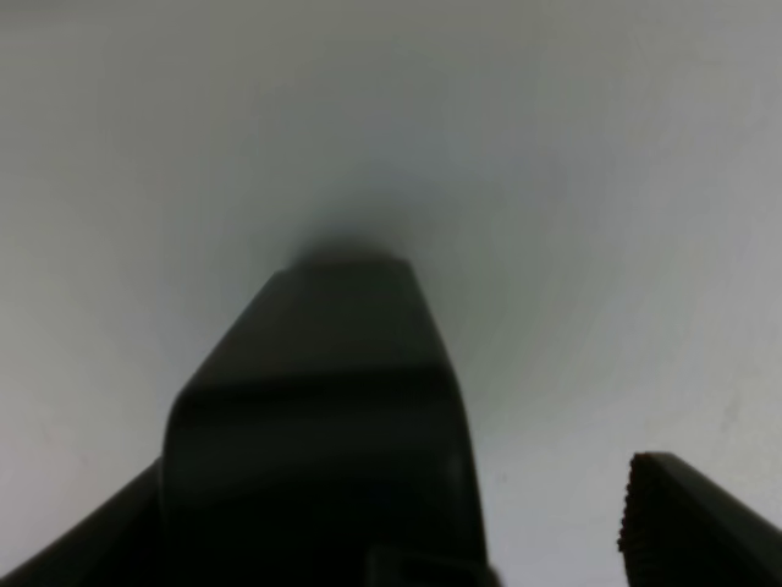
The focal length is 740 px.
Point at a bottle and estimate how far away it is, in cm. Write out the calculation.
Position in the image: (324, 417)
Edge pixels: (165, 445), (462, 406)
Span in the image = √((462 - 165)² + (445 - 406)²) = 300 px
Actual span ≈ 3.4 cm
Depth = focal length × actual span / span in the image = 740 × 3.4 / 300 = 8.4 cm
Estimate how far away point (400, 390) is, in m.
0.086
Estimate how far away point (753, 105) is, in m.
0.162
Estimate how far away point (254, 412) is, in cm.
8.4
